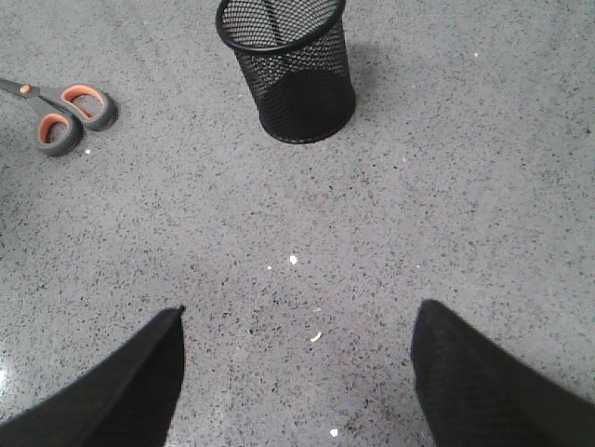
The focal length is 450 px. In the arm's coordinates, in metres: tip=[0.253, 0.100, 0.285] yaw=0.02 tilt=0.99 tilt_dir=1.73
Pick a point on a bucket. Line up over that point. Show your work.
Bucket: at (289, 70)
Where the gripper would land: (369, 440)
Error right in the picture ~ -0.020 m
Error up in the picture ~ 0.207 m
Picture right, in the arm's axes = (cos(yaw), sin(yaw)) = (cos(0.02), sin(0.02)) = (1.000, 0.020)
Picture up, in the arm's axes = (-sin(yaw), cos(yaw)) = (-0.020, 1.000)
Move = error right * picture right + error up * picture up = -0.020 * (1.000, 0.020) + 0.207 * (-0.020, 1.000) = (-0.024, 0.207) m
Target = tip + move = (0.253, 0.100) + (-0.024, 0.207) = (0.229, 0.307) m
Distance to move = sqrt((-0.024)**2 + 0.207**2) = 0.208 m
Lined up already (within 0.02 m)? 0.208 >= 0.02, so no
